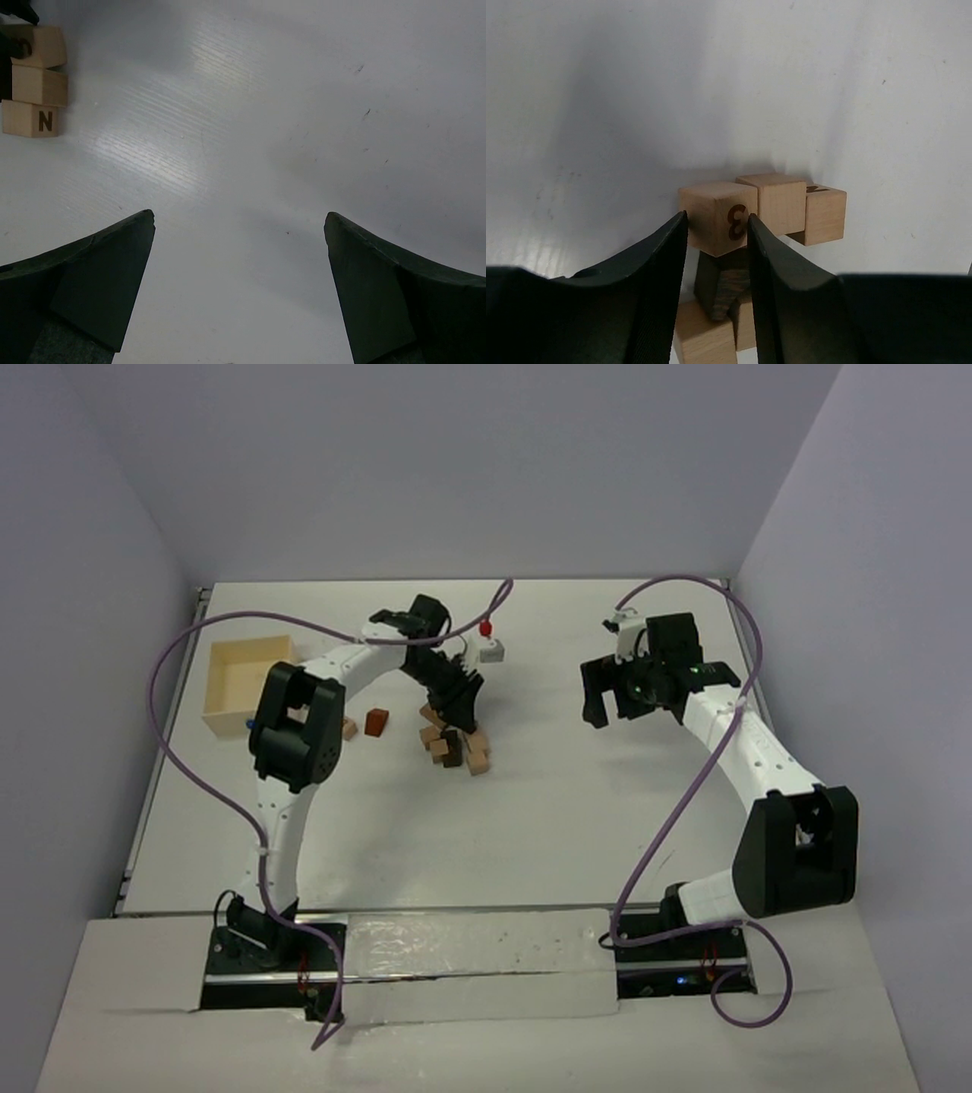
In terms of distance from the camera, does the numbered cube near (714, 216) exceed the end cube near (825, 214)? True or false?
False
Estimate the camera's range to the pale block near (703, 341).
Around 15.3 centimeters
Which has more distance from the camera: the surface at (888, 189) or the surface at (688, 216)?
The surface at (888, 189)
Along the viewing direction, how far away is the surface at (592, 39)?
Around 13.3 centimeters
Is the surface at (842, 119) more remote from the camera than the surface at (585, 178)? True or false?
True
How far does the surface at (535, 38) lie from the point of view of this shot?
Around 12.5 centimeters
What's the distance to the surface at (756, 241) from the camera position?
Around 10.7 centimeters
